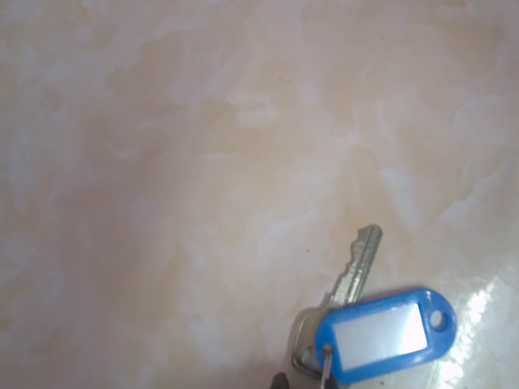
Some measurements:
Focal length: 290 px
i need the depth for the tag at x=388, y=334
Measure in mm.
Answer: 97 mm
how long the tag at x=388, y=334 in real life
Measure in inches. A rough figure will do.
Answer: 2 in
